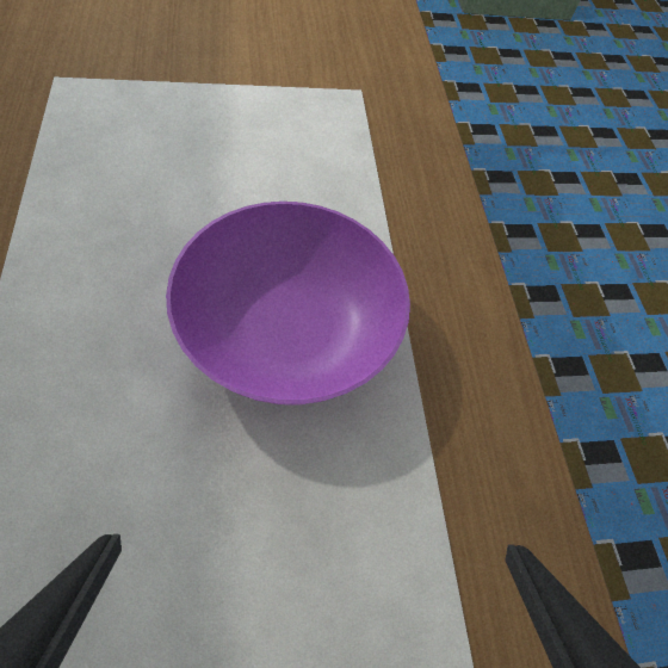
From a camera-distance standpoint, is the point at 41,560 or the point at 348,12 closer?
the point at 41,560

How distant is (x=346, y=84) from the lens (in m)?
0.595

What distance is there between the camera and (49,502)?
0.336 meters

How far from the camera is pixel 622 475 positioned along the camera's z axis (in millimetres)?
1173

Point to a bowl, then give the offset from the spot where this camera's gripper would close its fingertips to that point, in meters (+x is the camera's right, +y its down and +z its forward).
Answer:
[288, 302], offset (-0.034, -0.078, 0.305)

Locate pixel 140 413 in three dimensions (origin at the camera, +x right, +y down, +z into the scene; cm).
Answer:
(-14.1, 5.8, 37.2)

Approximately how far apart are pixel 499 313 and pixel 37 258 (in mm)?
398

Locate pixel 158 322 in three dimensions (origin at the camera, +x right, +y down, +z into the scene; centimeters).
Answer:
(-14.1, -0.9, 41.0)

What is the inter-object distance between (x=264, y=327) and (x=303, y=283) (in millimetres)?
55

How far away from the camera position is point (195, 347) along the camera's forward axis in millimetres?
367

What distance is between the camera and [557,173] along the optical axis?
1.666 metres

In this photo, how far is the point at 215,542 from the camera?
0.335 meters

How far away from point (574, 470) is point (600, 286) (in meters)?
0.565

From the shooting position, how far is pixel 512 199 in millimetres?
1581

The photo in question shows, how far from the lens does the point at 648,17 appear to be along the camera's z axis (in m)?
2.253

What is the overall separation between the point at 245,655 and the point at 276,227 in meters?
0.309

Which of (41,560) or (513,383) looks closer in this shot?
(41,560)

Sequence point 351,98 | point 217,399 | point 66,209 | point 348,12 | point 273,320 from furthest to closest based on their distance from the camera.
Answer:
point 348,12
point 351,98
point 66,209
point 273,320
point 217,399
